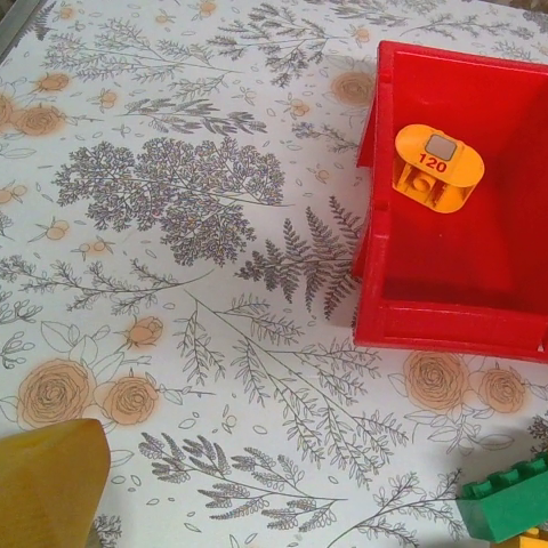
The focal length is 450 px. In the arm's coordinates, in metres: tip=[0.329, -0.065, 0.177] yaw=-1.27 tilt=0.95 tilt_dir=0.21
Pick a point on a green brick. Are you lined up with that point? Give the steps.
Green brick: pixel (520, 497)
Going straight down, the gripper lands at: (291, 482)
Offset right in the picture ≈ 0.108 m
Offset up in the picture ≈ -0.009 m
Picture right, in the arm's axes = (cos(yaw), sin(yaw)) = (cos(-1.27), sin(-1.27)) = (0.296, -0.955)
Picture up, in the arm's axes = (-sin(yaw), cos(yaw)) = (0.955, 0.296)
Move = offset right * picture right + offset up * picture up = 0.108 * (0.296, -0.955) + (-0.009) * (0.955, 0.296) = (0.023, -0.106) m
Goal = tip + move = (0.329, -0.065) + (0.023, -0.106) = (0.352, -0.171) m
Distance to move = sqrt(0.023^2 + (-0.106)^2) = 0.108 m
Lined up (within 0.02 m)? 0.108 >= 0.02, so no
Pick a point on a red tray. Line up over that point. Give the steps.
Red tray: pixel (523, 274)
Going straight down, the gripper lands at: (291, 482)
Offset right in the picture ≈ 0.145 m
Offset up in the picture ≈ 0.118 m
Picture right, in the arm's axes = (cos(yaw), sin(yaw)) = (cos(-1.27), sin(-1.27)) = (0.296, -0.955)
Picture up, in the arm's axes = (-sin(yaw), cos(yaw)) = (0.955, 0.296)
Move = offset right * picture right + offset up * picture up = 0.145 * (0.296, -0.955) + 0.118 * (0.955, 0.296) = (0.156, -0.104) m
Goal = tip + move = (0.329, -0.065) + (0.156, -0.104) = (0.485, -0.169) m
Distance to move = sqrt(0.156^2 + (-0.104)^2) = 0.187 m
Lined up already (within 0.02 m)? 0.187 >= 0.02, so no
